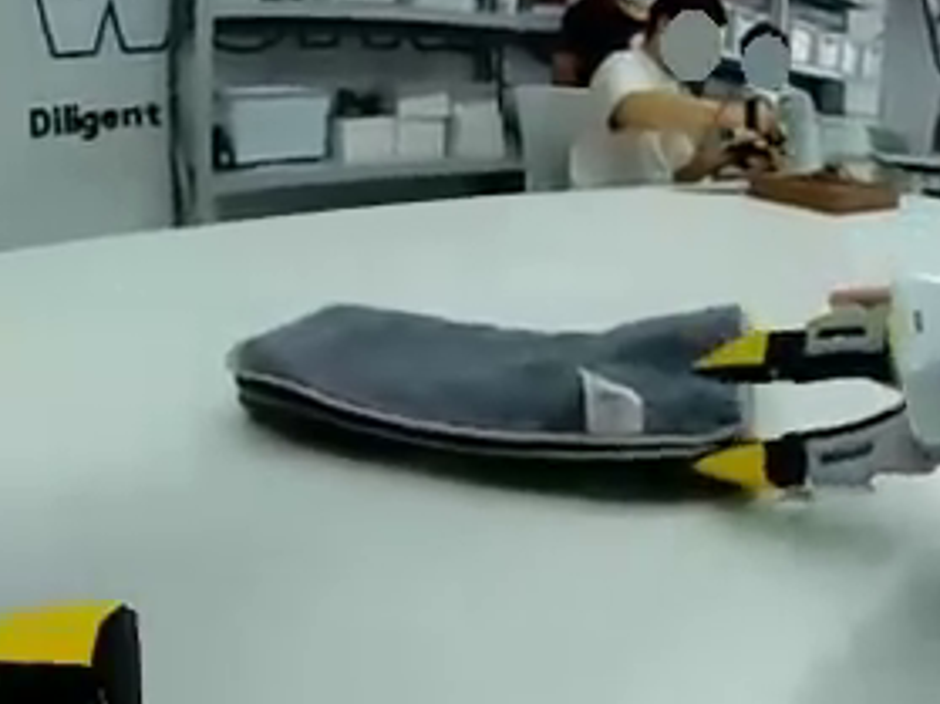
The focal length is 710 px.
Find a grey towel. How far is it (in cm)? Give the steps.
Location: (409, 378)
Edges: (237, 382), (715, 382)
Size in pixels = 715 - 237 = 478 px
Actual size: about 29.8 cm
Depth = focal length * actual size / size in pixels = 710 * 29.8 / 478 = 44.3 cm
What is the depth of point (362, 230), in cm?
108.1
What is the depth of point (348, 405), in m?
0.40
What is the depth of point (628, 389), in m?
0.40
